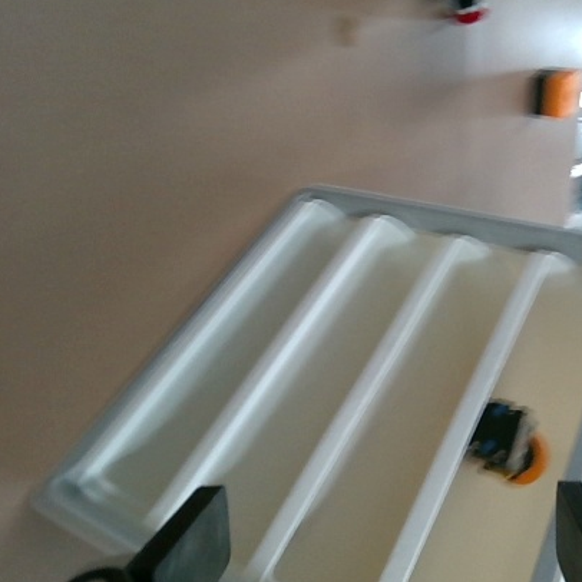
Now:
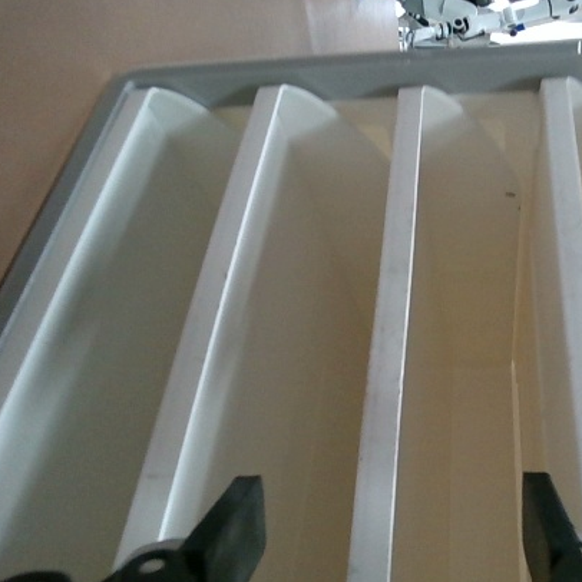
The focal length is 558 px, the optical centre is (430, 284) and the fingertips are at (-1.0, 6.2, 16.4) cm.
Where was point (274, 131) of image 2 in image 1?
[371, 242]
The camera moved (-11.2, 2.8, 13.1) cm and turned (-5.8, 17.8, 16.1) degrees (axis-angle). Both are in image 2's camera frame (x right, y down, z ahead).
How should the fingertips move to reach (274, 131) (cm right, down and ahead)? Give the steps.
Same point in image 1: (371, 242)
Lens distortion: small
Without the rotation = (371, 242) rotated by (5.8, -17.8, -16.1) degrees = (165, 224)
Shift in x = 165 - 274 = -109 px
Pixels from centre = 165 - 430 = -265 px
Depth = (focal length * move right - pixels from centre * move ahead) / shift = (558 * (-11.2) - (-265) * 13.1) / (-109) = (-6249.6 - (-3471.5)) / (-109) = -2778.1 / (-109) = 25.5 cm
Right of the camera = (x - centre x) * depth / focal length = (274 - 430) * 25.5 / 558 = -7.1 cm
Down from the camera = (y - centre y) * depth / focal length = (131 - 284) * 25.5 / 558 = -7.0 cm
From the fingertips = (right, down, depth) - fingertips = (-7.1, -7.0, 25.5) - (-1.0, 6.2, 16.4) = (-6.1, -13.2, 9.1) cm
Between the fingers? no
